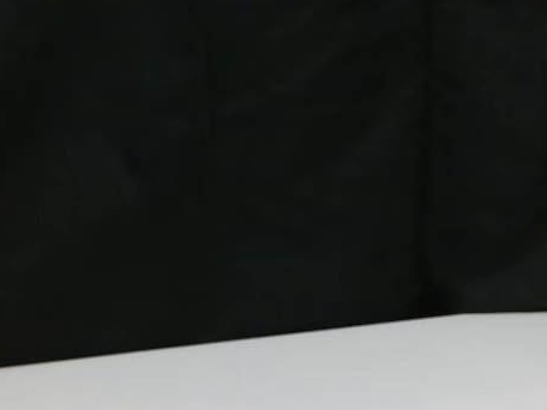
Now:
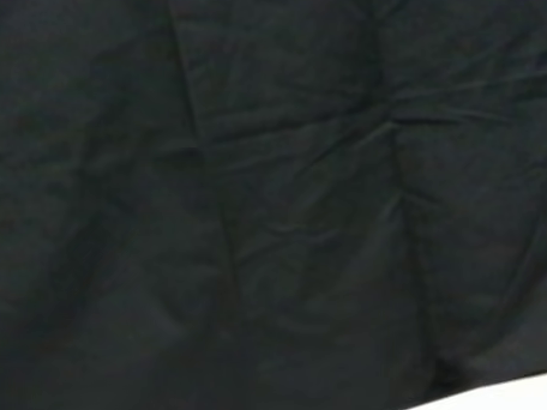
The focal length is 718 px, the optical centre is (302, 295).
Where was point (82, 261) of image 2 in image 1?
[31, 83]
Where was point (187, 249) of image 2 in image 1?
[160, 94]
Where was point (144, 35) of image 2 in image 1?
out of view
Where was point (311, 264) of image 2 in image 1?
[304, 141]
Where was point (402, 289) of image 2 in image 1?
[403, 191]
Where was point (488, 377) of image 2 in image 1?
[478, 306]
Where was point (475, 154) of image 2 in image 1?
[522, 45]
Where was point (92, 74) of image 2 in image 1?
out of view
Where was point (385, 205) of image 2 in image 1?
[404, 88]
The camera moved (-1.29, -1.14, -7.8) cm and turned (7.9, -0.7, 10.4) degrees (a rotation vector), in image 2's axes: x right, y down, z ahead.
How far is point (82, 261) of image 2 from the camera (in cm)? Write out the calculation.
Same point in image 1: (31, 83)
Lens distortion: small
Without the rotation = (31, 83) rotated by (-7.9, 0.7, -10.4) degrees = (24, 237)
Shift in x = 24 - 82 = -58 px
Pixels from centre = 24 - 302 = -278 px
Depth = (focal length × move right - pixels from centre × move ahead) / shift = (718 × (-1.29) - (-278) × (-7.8)) / (-58) = (-926.22 - 2168.4) / (-58) = -3094.62 / (-58) = 53.4 cm
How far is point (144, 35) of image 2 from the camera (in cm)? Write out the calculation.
Same point in image 1: out of view, so can't triangulate
Depth by eye ≈ 52.5 cm
